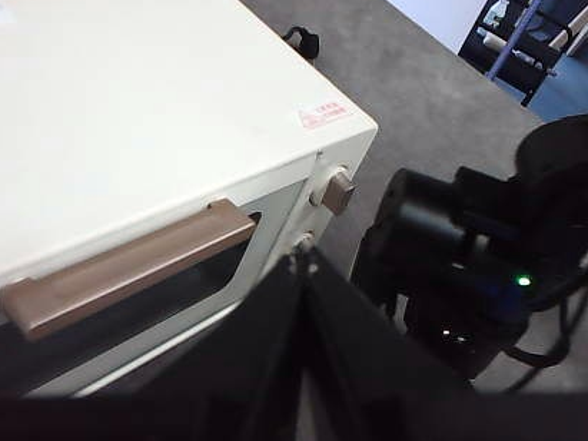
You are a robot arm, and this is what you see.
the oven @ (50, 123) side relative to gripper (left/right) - Left.
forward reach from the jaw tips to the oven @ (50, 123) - 0.23 m.
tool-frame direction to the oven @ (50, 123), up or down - Down.
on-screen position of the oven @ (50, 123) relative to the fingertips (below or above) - Above.
